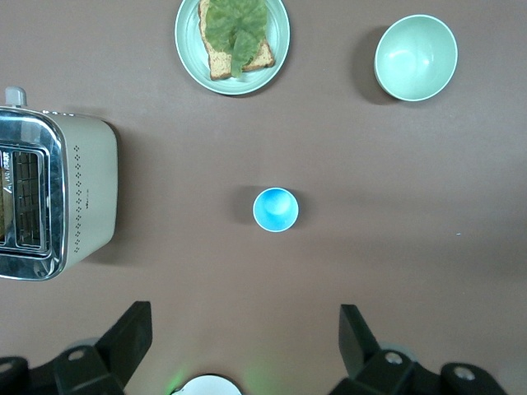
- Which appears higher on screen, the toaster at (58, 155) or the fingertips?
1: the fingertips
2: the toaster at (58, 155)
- 2
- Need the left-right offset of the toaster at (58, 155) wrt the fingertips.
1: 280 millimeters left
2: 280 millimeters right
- 1
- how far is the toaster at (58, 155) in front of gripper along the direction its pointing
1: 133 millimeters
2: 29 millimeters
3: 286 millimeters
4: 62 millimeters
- 3
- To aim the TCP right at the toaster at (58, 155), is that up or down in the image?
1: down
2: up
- 2
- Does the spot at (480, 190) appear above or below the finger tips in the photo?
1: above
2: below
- 1
